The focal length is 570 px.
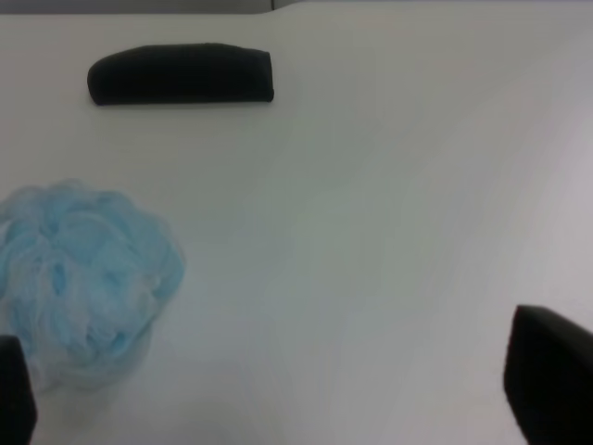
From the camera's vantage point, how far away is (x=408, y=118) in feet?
1.69

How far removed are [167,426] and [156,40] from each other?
40.2cm

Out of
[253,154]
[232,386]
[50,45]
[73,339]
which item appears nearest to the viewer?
[73,339]

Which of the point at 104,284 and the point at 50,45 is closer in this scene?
the point at 104,284

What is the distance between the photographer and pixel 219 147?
0.51 meters

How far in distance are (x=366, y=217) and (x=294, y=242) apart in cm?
6.2

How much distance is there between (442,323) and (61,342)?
0.25m

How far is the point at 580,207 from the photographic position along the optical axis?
45.0 cm

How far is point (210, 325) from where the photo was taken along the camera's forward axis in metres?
0.41

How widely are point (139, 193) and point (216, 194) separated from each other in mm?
66

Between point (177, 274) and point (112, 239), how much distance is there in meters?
0.05

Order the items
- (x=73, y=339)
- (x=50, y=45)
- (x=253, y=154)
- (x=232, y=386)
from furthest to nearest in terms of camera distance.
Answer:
(x=50, y=45) → (x=253, y=154) → (x=232, y=386) → (x=73, y=339)

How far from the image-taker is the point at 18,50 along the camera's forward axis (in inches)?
23.53

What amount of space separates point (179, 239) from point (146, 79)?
0.17 m

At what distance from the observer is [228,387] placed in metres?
0.38

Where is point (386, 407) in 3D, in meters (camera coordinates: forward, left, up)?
(0.370, -0.055, -0.112)

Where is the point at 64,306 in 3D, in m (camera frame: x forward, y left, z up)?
(0.315, 0.130, -0.039)

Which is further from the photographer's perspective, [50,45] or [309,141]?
[50,45]

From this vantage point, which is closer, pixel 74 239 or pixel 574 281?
pixel 74 239

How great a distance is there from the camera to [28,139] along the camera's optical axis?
1.724ft

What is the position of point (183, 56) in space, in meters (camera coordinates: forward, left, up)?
(0.519, 0.107, 0.162)

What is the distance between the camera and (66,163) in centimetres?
50.6

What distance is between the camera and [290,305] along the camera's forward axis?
1.361 ft
